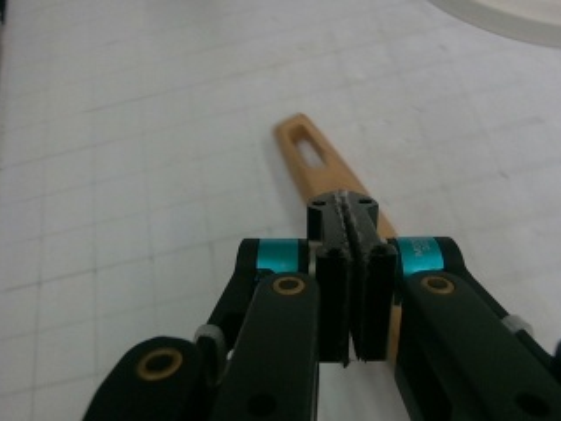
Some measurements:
**Is the spot at pixel (x=533, y=300) set back farther from the camera than the spot at pixel (x=316, y=116)? Answer yes or no.**
No.

**depth of the spot at pixel (x=23, y=376)
Answer in cm.**
14.4

**From where this photo was taken, how far away is the spot at pixel (x=232, y=134), in cm?**
16.8

**Depth to the spot at pixel (x=134, y=272), please. Answer in cm.**
15.2

**Work out which of the spot at pixel (x=153, y=72) and the spot at pixel (x=28, y=288) is closer to the camera.**
spot at pixel (x=28, y=288)

